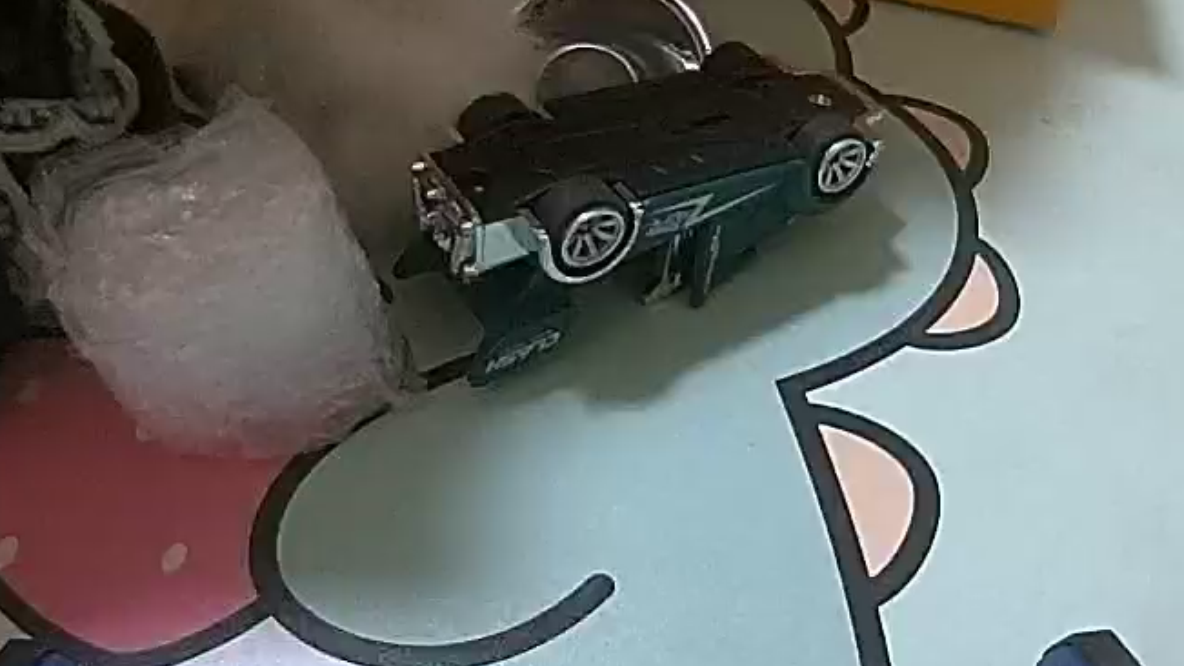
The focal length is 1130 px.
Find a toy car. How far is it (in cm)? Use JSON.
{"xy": [664, 179], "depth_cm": 14.0}
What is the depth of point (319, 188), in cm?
12.6
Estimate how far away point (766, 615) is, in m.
0.123
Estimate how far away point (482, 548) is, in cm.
13.1
